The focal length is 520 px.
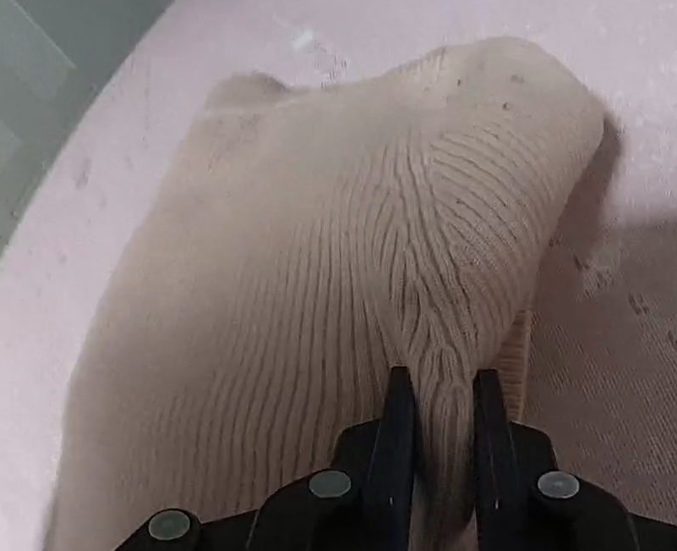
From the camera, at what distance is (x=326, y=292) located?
0.148 metres

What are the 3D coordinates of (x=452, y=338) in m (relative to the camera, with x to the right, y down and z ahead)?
(0.025, 0.014, 0.115)

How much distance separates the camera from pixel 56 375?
361 millimetres

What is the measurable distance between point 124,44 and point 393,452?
2212mm

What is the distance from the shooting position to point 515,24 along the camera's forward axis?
0.258 m

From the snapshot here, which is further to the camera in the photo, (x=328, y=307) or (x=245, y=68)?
(x=245, y=68)

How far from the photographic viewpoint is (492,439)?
0.087 m

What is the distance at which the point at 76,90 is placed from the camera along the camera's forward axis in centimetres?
167.3

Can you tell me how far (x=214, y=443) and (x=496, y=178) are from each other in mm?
114

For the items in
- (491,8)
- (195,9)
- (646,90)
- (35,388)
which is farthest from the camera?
(195,9)

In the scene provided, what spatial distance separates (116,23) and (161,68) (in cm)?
148.7

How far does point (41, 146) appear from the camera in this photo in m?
1.546

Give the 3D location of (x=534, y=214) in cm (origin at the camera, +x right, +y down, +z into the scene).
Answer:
(5.3, -1.7, 13.5)

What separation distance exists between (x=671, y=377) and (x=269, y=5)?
0.581 meters

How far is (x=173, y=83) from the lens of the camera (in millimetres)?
594

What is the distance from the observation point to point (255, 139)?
26.0cm

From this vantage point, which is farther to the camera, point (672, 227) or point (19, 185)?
point (19, 185)

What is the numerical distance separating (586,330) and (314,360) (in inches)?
3.29

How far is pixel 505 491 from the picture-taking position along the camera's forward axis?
0.074 metres

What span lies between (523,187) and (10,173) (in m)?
1.759

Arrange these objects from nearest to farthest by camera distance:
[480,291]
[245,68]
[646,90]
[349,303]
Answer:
1. [480,291]
2. [349,303]
3. [646,90]
4. [245,68]

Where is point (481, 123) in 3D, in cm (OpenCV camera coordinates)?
(4.1, -4.5, 14.6)

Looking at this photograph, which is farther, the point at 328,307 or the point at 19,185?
the point at 19,185
